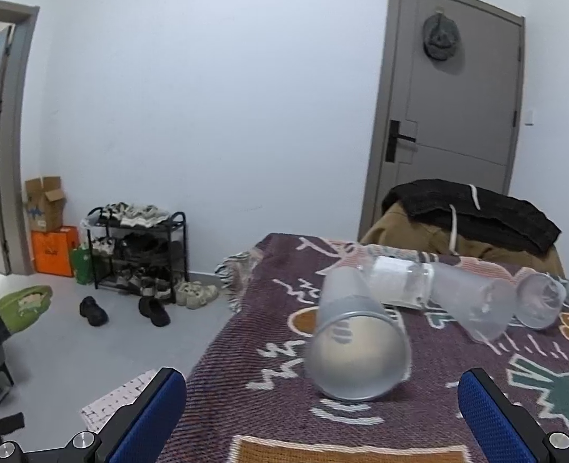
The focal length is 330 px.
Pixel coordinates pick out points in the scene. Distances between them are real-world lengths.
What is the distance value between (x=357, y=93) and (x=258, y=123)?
1.848 ft

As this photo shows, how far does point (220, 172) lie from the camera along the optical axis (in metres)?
1.85

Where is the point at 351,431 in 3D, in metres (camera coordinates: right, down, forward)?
(0.050, 0.156, 0.217)

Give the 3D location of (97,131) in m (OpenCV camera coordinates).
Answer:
(-1.268, -0.704, 1.869)

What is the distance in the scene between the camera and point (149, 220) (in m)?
1.74

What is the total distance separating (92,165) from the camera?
193.4 cm

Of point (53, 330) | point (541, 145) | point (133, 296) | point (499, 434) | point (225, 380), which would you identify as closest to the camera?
point (499, 434)

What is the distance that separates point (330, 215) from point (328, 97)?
2.199 feet

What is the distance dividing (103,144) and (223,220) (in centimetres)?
100.4

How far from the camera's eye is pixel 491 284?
1.073ft

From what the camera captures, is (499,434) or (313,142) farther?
(313,142)

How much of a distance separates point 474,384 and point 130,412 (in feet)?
0.36

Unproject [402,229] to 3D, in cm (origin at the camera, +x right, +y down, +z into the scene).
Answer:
(29.0, -1.0, 76.8)

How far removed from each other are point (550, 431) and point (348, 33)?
190.1 centimetres

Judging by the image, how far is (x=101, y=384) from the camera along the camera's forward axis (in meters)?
1.13

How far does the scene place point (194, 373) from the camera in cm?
23.2

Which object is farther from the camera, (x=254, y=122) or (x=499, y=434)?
(x=254, y=122)

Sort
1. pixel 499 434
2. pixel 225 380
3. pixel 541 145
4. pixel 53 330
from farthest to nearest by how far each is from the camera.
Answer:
pixel 53 330 > pixel 541 145 > pixel 225 380 > pixel 499 434

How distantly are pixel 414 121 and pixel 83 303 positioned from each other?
2117mm

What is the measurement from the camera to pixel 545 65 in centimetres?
119.6

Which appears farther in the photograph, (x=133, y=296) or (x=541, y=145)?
(x=133, y=296)

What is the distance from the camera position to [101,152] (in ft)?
6.24

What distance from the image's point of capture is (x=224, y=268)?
55.7cm
